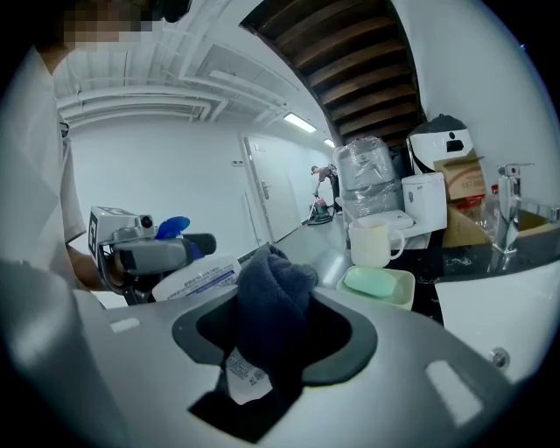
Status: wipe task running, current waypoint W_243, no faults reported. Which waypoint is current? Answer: W_243
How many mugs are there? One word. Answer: One
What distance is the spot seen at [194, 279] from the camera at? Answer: 0.10 meters.
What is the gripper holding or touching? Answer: A dark blue cloth
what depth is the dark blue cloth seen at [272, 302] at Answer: 0.08 meters.
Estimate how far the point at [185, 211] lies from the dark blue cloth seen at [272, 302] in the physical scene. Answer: 1.74 meters.
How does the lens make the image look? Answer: Fisheye, with dark corners
